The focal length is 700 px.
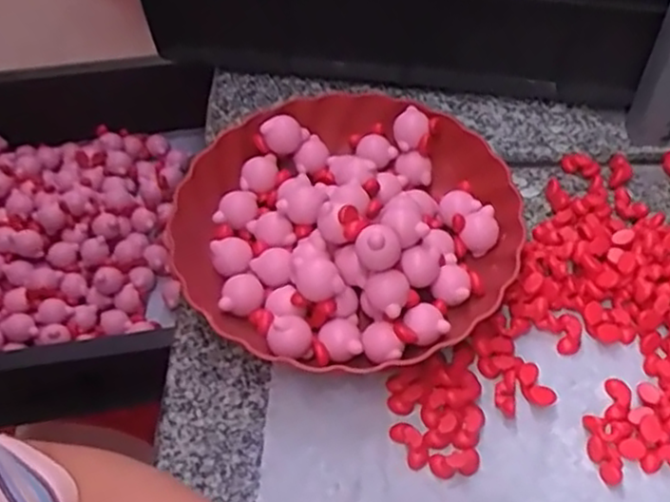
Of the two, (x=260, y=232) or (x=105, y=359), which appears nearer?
(x=260, y=232)

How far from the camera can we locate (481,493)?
0.42 m

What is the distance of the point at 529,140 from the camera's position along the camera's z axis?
0.60 metres

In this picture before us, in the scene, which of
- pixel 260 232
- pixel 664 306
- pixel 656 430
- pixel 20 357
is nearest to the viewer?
pixel 656 430

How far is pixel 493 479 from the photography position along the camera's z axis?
42.7cm

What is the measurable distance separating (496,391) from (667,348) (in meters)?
0.12

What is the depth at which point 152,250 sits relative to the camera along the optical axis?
81.8 cm

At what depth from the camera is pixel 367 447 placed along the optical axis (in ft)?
1.46

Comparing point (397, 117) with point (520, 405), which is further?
point (397, 117)

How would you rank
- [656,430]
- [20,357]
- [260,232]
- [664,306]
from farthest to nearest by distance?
[20,357]
[260,232]
[664,306]
[656,430]

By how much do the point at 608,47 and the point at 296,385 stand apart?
1.216 feet

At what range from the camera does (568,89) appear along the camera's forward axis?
24.12 inches

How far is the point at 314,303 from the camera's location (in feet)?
1.54

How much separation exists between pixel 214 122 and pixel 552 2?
0.977 feet

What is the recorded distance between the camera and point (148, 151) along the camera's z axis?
3.085ft

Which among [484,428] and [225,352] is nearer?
[484,428]

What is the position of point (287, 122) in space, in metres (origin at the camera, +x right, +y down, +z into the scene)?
(-0.036, -0.099, 0.560)

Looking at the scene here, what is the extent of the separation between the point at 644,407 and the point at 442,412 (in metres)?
0.13

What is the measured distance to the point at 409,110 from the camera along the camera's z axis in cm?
54.9

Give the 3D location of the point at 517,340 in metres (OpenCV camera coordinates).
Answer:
(0.129, 0.063, 0.483)

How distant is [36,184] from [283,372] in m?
0.51

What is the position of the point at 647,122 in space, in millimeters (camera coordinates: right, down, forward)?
(256, -105, 565)

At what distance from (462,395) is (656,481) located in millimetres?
132
